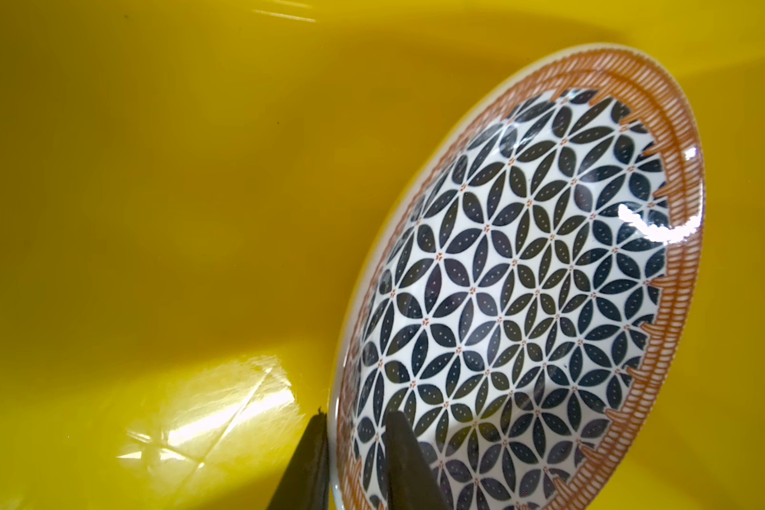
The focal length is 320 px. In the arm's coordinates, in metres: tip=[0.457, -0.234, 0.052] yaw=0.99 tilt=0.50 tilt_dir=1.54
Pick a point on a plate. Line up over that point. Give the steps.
Plate: at (522, 300)
Where the gripper would land: (346, 430)
Offset right in the image ≈ 0.106 m
Offset up in the image ≈ 0.015 m
Image right, in the arm's axes = (cos(yaw), sin(yaw)) = (cos(0.99), sin(0.99)) = (0.549, 0.836)
Image up, in the arm's axes = (-sin(yaw), cos(yaw)) = (-0.836, 0.549)
Move = offset right × image right + offset up × image up = 0.106 × (0.549, 0.836) + 0.015 × (-0.836, 0.549) = (0.046, 0.097) m
New position = tip + move = (0.457, -0.234) + (0.046, 0.097) = (0.503, -0.137) m
Length of the move = √(0.046² + 0.097²) = 0.107 m
Lined up to begin with (within 0.02 m)? 0.107 ≥ 0.02, so no
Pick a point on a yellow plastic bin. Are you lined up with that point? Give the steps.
Yellow plastic bin: at (149, 138)
Where the gripper would land: (346, 430)
Offset right in the image ≈ -0.045 m
Offset up in the image ≈ 0.079 m
Image right, in the arm's axes = (cos(yaw), sin(yaw)) = (cos(0.99), sin(0.99)) = (0.549, 0.836)
Image up, in the arm's axes = (-sin(yaw), cos(yaw)) = (-0.836, 0.549)
Move = offset right × image right + offset up × image up = -0.045 × (0.549, 0.836) + 0.079 × (-0.836, 0.549) = (-0.091, 0.006) m
New position = tip + move = (0.457, -0.234) + (-0.091, 0.006) = (0.366, -0.228) m
Length of the move = √((-0.091)² + 0.006²) = 0.091 m
Lined up (within 0.02 m)? 0.091 ≥ 0.02, so no
